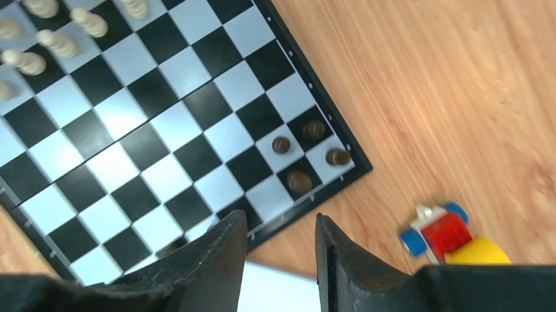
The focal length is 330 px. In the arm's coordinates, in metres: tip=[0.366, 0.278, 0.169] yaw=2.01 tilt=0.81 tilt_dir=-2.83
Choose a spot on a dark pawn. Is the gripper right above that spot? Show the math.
Dark pawn: at (281, 143)
Where the gripper would land: (265, 188)
Gap right in the picture ≈ 0.013 m
Gap up in the picture ≈ 0.039 m
Picture right, in the arm's axes = (cos(yaw), sin(yaw)) = (cos(2.01), sin(2.01)) = (-0.425, 0.905)
Picture up, in the arm's axes = (-sin(yaw), cos(yaw)) = (-0.905, -0.425)
Move = gap right × picture right + gap up × picture up = 0.013 × (-0.425, 0.905) + 0.039 × (-0.905, -0.425) = (-0.041, -0.005) m
New position = tip + move = (0.366, 0.278) + (-0.041, -0.005) = (0.325, 0.273) m
Distance to move = √((-0.041)² + (-0.005)²) = 0.041 m
Lined up (within 0.02 m)? 0.041 ≥ 0.02, so no
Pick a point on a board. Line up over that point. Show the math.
Board: at (125, 152)
Where the gripper would land: (265, 188)
Gap right in the picture ≈ -0.118 m
Gap up in the picture ≈ 0.032 m
Picture right, in the arm's axes = (cos(yaw), sin(yaw)) = (cos(2.01), sin(2.01)) = (-0.425, 0.905)
Picture up, in the arm's axes = (-sin(yaw), cos(yaw)) = (-0.905, -0.425)
Move = gap right × picture right + gap up × picture up = -0.118 × (-0.425, 0.905) + 0.032 × (-0.905, -0.425) = (0.021, -0.120) m
New position = tip + move = (0.366, 0.278) + (0.021, -0.120) = (0.387, 0.158) m
Distance to move = √(0.021² + (-0.120)²) = 0.122 m
Lined up already (within 0.02 m)? 0.122 ≥ 0.02, so no
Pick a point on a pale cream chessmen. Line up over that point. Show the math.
Pale cream chessmen: at (56, 41)
Where the gripper would land: (265, 188)
Gap right in the picture ≈ -0.162 m
Gap up in the picture ≈ 0.118 m
Picture right, in the arm's axes = (cos(yaw), sin(yaw)) = (cos(2.01), sin(2.01)) = (-0.425, 0.905)
Picture up, in the arm's axes = (-sin(yaw), cos(yaw)) = (-0.905, -0.425)
Move = gap right × picture right + gap up × picture up = -0.162 × (-0.425, 0.905) + 0.118 × (-0.905, -0.425) = (-0.038, -0.197) m
New position = tip + move = (0.366, 0.278) + (-0.038, -0.197) = (0.328, 0.081) m
Distance to move = √((-0.038)² + (-0.197)²) = 0.201 m
Lined up already (within 0.02 m)? 0.201 ≥ 0.02, so no
